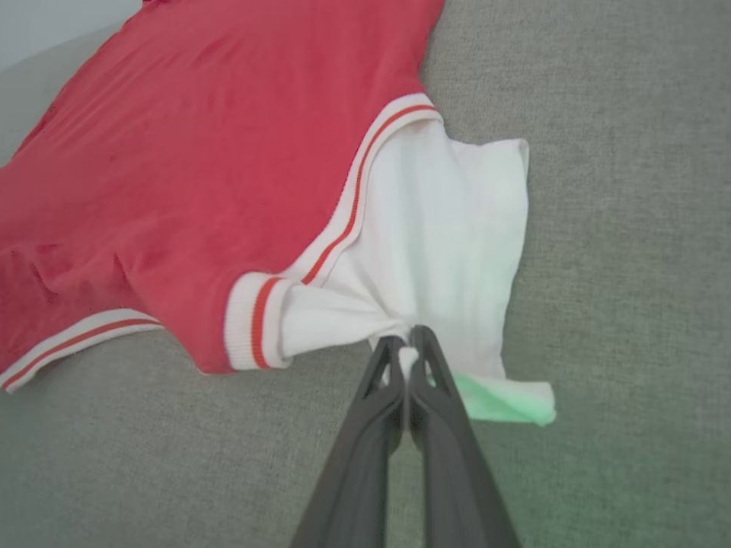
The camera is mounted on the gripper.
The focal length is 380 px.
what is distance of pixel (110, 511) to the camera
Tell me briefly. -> In camera coordinates, pixel (110, 511) has a depth of 19.0 cm.
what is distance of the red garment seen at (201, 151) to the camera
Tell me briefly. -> In camera coordinates, the red garment seen at (201, 151) has a depth of 22.7 cm.
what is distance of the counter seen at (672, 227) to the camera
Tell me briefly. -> In camera coordinates, the counter seen at (672, 227) has a depth of 12.8 cm.
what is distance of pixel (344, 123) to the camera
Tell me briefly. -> In camera coordinates, pixel (344, 123) has a depth of 18.8 cm.
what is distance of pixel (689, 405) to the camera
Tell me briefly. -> In camera coordinates, pixel (689, 405) has a depth of 11.1 cm.
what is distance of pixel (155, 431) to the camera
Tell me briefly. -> In camera coordinates, pixel (155, 431) has a depth of 18.8 cm.
